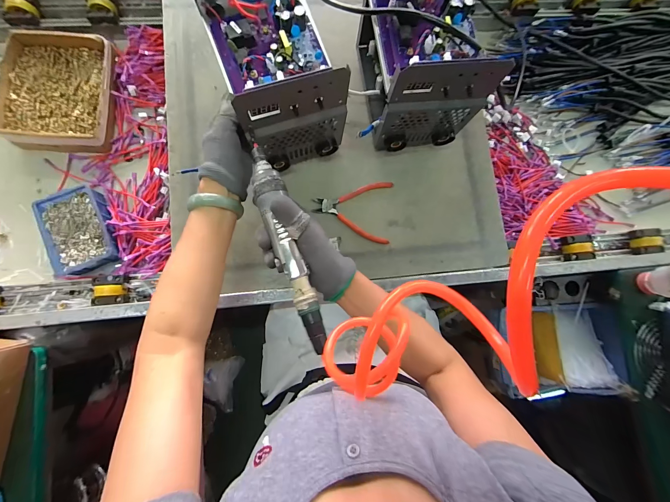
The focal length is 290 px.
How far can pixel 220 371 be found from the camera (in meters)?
1.151

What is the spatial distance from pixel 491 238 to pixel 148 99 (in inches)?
28.77

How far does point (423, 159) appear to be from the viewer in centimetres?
54.4

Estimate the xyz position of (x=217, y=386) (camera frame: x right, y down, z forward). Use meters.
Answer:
(-0.455, 0.525, 1.137)

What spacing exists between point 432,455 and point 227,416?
1.102 metres

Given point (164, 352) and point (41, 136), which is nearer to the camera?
point (164, 352)

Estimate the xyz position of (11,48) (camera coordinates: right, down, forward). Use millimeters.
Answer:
(-616, -385, 557)

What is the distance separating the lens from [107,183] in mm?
581

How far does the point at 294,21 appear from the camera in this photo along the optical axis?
0.402 metres

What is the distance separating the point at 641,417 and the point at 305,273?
0.638m

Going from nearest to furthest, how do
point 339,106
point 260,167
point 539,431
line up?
point 260,167 → point 339,106 → point 539,431

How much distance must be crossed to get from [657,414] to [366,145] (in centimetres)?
69.2

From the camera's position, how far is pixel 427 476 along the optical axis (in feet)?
0.764

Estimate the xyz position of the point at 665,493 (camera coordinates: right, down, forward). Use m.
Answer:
(0.568, 0.417, 0.503)

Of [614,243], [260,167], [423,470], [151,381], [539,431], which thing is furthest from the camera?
[539,431]

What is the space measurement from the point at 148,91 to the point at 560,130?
89.1cm

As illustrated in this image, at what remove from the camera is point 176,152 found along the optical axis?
52.4 cm

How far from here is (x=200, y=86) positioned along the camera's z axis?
0.547m

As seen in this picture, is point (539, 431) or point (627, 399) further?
point (539, 431)

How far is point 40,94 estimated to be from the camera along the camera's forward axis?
1.851 ft

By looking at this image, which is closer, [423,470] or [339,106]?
[423,470]

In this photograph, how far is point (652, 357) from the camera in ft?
1.714

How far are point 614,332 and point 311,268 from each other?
60.7cm
